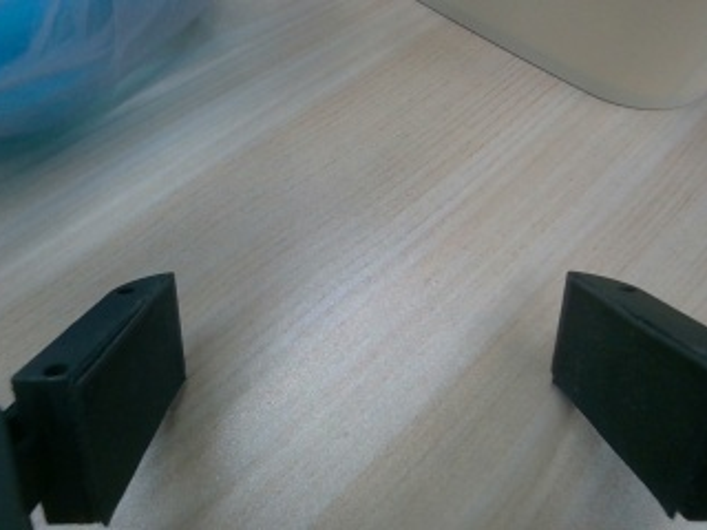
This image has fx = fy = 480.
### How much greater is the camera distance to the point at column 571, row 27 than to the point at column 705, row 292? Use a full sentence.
Depth-wise, the point at column 571, row 27 exceeds the point at column 705, row 292 by 2.2 centimetres.

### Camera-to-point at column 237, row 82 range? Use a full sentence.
The point at column 237, row 82 lies at roughly 14.6 centimetres from the camera.

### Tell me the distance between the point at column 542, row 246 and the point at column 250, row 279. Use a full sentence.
The 3D distance between the point at column 542, row 246 and the point at column 250, row 279 comes to 7.2 centimetres.

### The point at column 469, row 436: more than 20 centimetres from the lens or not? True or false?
false

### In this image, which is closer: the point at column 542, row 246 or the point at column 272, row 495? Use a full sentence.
Comparing the point at column 542, row 246 and the point at column 272, row 495, the smaller distance from the camera belongs to the point at column 272, row 495.

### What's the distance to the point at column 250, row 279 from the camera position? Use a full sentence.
Measured from the camera, the point at column 250, row 279 is 11.3 centimetres away.

